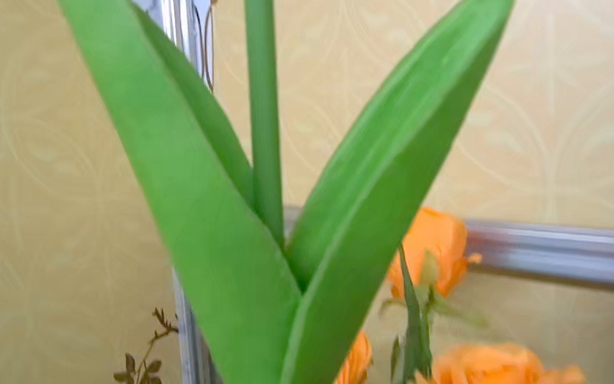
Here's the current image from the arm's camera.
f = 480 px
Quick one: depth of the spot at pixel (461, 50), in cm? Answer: 8.2 cm.
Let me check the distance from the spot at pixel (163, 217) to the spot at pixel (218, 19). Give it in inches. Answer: 20.9 in.
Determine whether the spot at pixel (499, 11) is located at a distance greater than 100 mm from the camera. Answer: Nope.
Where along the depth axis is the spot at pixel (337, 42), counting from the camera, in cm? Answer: 47.8 cm.
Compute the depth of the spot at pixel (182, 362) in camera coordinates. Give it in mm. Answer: 657 mm.
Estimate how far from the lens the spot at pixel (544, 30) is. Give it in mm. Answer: 379 mm.
